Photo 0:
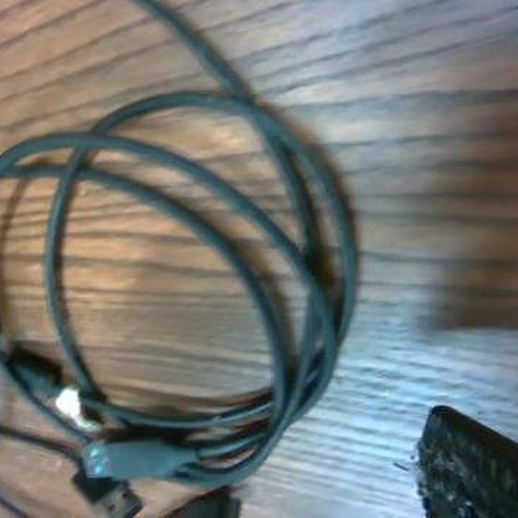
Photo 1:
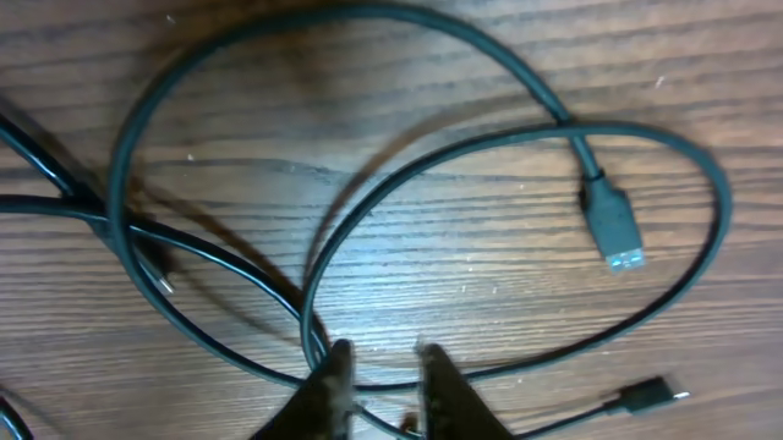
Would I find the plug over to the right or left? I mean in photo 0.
Left.
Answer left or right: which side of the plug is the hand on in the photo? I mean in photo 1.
Left.
